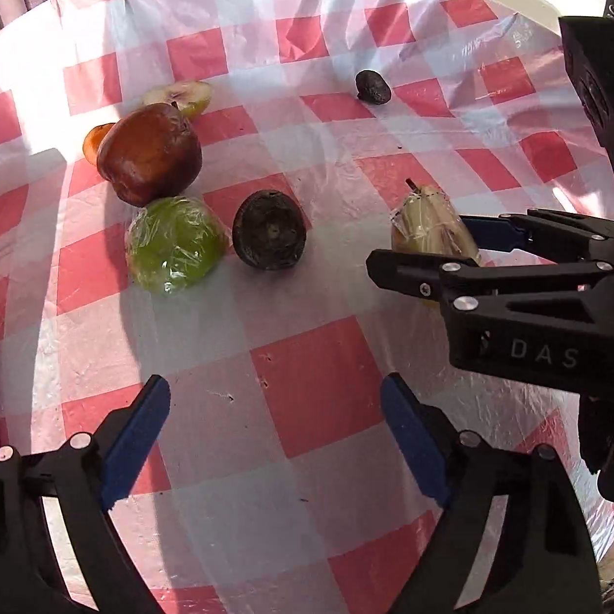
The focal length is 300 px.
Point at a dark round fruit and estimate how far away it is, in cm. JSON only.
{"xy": [270, 233], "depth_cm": 14.6}
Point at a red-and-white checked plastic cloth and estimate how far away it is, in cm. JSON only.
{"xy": [276, 495], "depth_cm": 11.7}
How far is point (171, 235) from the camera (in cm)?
13.9
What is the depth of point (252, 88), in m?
0.253
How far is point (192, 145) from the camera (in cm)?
15.3
